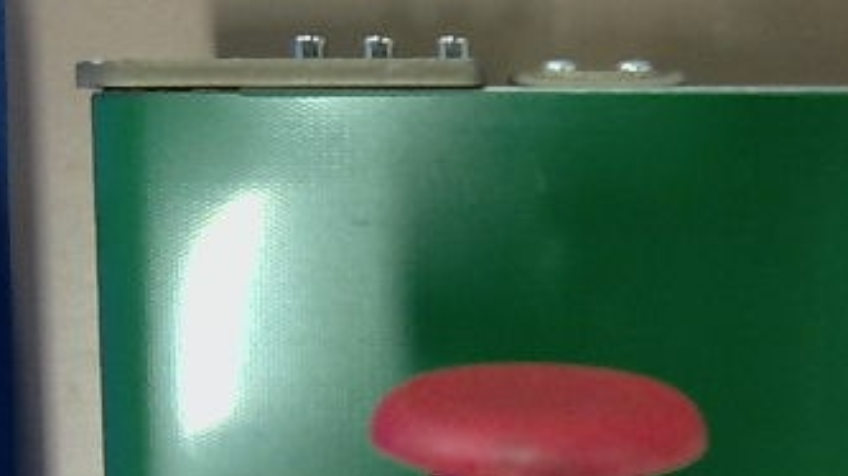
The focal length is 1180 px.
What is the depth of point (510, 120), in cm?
23.0
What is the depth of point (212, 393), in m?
0.238
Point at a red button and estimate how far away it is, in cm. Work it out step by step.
Pixel: (520, 441)
Edges: (378, 442), (704, 442)
Size in pixels = 704 − 378 = 326 px
Actual size ≈ 3.8 cm
Distance from the camera = focal length × actual size ÷ size in pixels = 1180 × 3.8 ÷ 326 = 13.8 cm
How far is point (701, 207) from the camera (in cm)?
23.1
